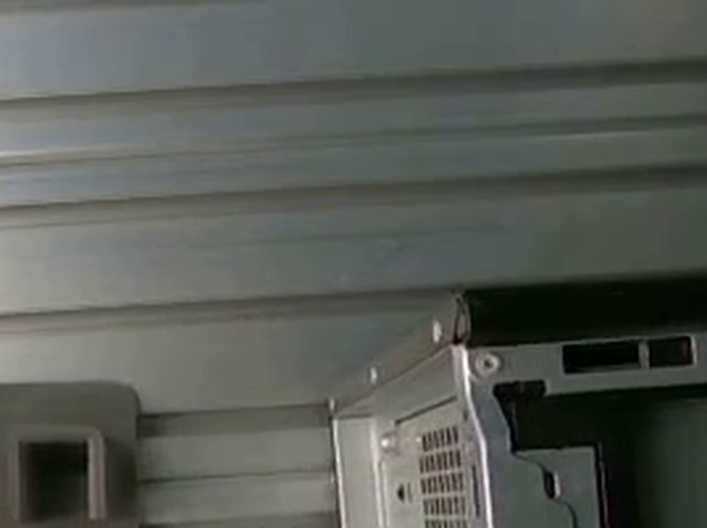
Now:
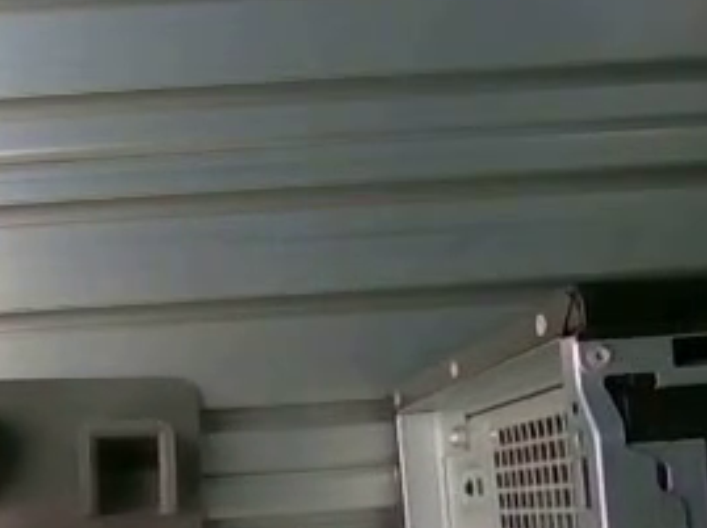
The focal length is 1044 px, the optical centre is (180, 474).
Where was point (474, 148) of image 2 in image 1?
[413, 152]
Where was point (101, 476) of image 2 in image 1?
[31, 481]
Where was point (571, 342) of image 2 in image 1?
[461, 350]
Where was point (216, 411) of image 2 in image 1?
[157, 415]
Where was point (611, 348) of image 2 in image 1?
[499, 355]
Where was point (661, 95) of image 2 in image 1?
[600, 99]
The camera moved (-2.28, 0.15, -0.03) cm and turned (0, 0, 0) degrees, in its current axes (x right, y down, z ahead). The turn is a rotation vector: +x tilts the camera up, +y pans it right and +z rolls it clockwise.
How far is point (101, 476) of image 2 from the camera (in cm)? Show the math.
Match in image 1: (31, 481)
Lens distortion: small
Without the rotation = (31, 481) rotated by (0, 0, 0) degrees = (31, 481)
Parallax in x = 31 − 101 = -70 px
Pixels from centre = 31 − 180 = -149 px
Depth = (focal length × move right − pixels from centre × move ahead) ÷ parallax = (1044 × (-2.28) − (-149) × (-0.03)) ÷ (-70) = (-2380.32 − 4.47) ÷ (-70) = -2384.79 ÷ (-70) = 34.1 cm
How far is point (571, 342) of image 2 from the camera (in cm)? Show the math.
Match in image 1: (461, 350)
Lens distortion: small
Without the rotation = (461, 350) rotated by (0, 0, 0) degrees = (461, 350)
Parallax in x = 461 − 571 = -110 px
Pixels from centre = 461 − 180 = 281 px
Depth = (focal length × move right − pixels from centre × move ahead) ÷ parallax = (1044 × (-2.28) − 281 × (-0.03)) ÷ (-110) = (-2380.32 − (-8.43)) ÷ (-110) = -2371.89 ÷ (-110) = 21.6 cm
